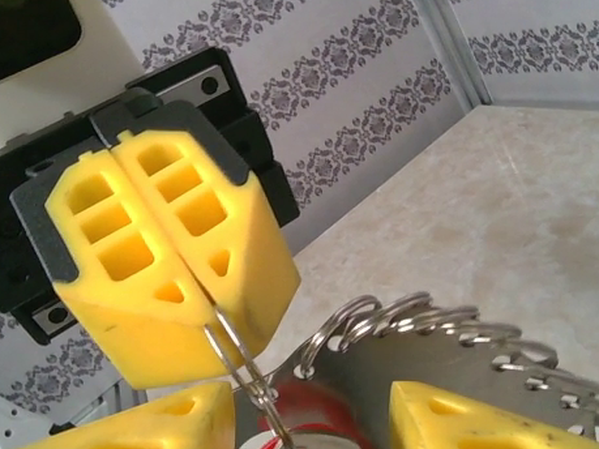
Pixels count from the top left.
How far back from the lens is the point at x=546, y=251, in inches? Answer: It's 20.5 inches away.
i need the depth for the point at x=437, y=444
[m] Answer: 0.068 meters from the camera.
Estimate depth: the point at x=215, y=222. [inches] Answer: About 4.8 inches.
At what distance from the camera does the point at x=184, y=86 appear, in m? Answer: Its depth is about 0.167 meters.
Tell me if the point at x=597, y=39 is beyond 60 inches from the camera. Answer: No
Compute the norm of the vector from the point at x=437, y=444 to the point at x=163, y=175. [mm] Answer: I get 86 millimeters.
